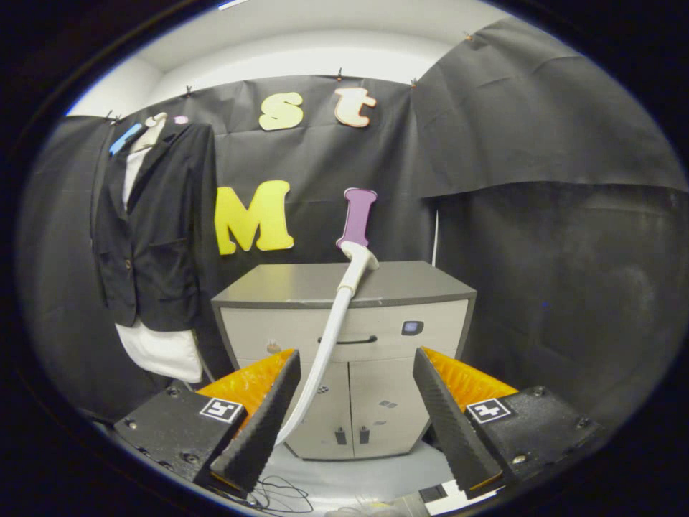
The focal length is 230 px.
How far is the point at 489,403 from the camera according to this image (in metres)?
0.063

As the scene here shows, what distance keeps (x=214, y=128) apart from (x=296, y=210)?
25.80 inches

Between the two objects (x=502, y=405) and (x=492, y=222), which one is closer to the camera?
(x=502, y=405)

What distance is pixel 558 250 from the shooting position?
33.0cm

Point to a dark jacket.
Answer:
[155, 229]

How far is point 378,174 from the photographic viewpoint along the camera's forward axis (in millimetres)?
926

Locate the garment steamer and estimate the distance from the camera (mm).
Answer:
(334, 323), 348 mm

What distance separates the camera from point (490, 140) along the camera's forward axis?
413 millimetres

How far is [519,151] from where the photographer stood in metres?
0.334

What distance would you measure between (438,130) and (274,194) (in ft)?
2.244

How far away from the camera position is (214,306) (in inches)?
15.22

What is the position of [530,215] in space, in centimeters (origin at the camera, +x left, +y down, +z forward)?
(-43.2, -11.9, 40.4)

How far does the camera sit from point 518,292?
1.490ft

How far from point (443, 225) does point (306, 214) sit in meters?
0.549

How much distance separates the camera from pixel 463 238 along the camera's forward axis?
0.702 meters

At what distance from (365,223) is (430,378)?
890mm

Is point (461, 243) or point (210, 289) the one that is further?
point (461, 243)

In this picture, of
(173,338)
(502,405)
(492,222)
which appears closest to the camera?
(502,405)

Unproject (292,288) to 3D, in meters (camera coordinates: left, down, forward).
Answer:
(0.106, 0.069, 0.459)

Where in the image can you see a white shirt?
[161, 351]
